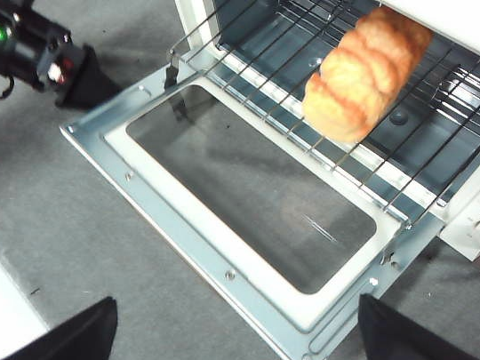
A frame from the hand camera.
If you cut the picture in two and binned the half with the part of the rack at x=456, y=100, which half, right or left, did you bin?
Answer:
Right.
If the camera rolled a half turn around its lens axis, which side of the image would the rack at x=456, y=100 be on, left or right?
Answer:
Left.
